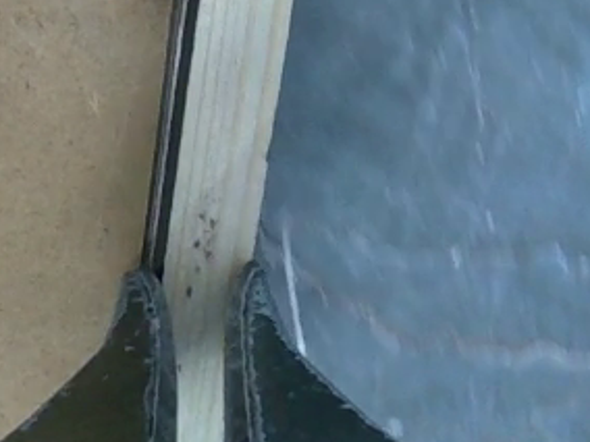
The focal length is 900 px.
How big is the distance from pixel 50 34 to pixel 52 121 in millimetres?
14

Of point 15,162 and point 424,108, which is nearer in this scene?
point 15,162

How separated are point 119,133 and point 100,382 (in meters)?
0.060

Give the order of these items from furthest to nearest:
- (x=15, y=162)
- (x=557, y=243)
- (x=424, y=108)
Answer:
(x=557, y=243) > (x=424, y=108) > (x=15, y=162)

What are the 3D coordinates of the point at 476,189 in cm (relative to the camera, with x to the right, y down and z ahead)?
(3.6, -0.6, 18.5)

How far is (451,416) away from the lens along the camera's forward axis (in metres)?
0.200

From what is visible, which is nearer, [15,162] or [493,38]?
[15,162]

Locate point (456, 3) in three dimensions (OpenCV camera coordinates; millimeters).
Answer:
(30, -41, 172)

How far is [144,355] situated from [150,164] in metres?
0.052

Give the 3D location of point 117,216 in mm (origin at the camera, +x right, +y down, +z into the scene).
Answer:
(-30, -1, 148)

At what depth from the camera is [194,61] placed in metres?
0.135

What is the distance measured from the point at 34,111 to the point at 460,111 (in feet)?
0.272

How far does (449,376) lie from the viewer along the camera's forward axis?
0.196 metres

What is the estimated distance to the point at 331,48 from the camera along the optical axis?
0.540 ft

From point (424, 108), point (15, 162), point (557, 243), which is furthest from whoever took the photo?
point (557, 243)

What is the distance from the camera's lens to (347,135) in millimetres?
171

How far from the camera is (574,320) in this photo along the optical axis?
0.205 meters

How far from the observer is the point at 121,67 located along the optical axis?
14.3cm

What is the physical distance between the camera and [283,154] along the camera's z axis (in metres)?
0.167

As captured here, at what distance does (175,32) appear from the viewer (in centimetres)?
14.2

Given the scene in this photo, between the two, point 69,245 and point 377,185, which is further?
point 377,185

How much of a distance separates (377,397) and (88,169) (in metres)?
0.082
